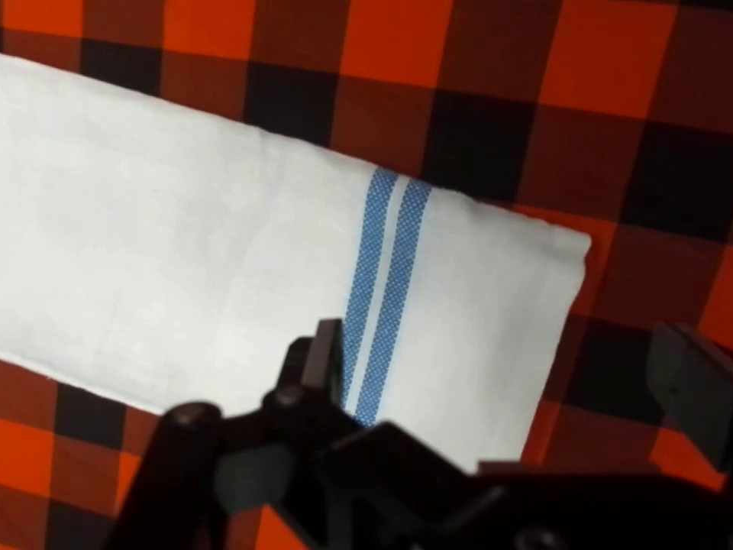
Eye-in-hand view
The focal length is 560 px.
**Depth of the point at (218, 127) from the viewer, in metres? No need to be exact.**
About 0.25 m from the camera.

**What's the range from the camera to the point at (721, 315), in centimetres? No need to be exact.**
22 cm, roughly.

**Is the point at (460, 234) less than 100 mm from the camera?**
nope

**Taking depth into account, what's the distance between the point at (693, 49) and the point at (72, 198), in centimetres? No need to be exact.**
Close to 27 cm.

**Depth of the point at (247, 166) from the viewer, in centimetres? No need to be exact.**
About 25 cm.

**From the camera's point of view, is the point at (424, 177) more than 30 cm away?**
nope

